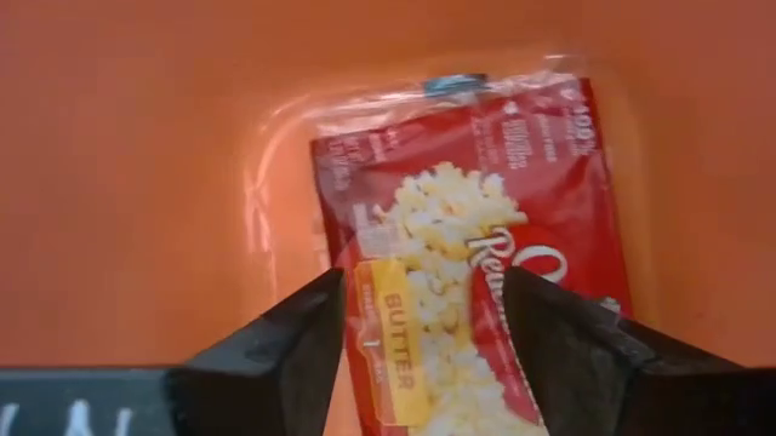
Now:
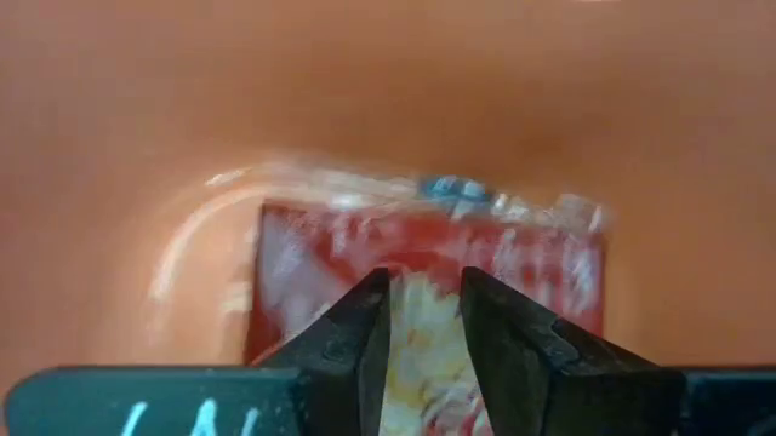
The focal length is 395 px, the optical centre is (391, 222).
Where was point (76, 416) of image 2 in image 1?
on the gripper
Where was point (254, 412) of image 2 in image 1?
on the gripper
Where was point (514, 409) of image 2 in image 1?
on the gripper
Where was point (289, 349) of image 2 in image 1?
on the gripper
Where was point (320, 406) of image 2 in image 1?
on the gripper
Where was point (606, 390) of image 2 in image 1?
on the gripper
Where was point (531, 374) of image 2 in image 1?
on the gripper
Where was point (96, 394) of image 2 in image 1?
on the gripper
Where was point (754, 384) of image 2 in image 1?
on the gripper
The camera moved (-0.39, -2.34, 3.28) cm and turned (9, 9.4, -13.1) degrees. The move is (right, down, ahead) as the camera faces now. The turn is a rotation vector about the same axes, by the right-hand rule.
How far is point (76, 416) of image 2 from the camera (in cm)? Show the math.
Same point in image 1: it moves with the camera, so can't triangulate
Estimated depth: about 3.6 cm
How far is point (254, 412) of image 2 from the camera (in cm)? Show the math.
Same point in image 1: it moves with the camera, so can't triangulate
Estimated depth: about 3.6 cm
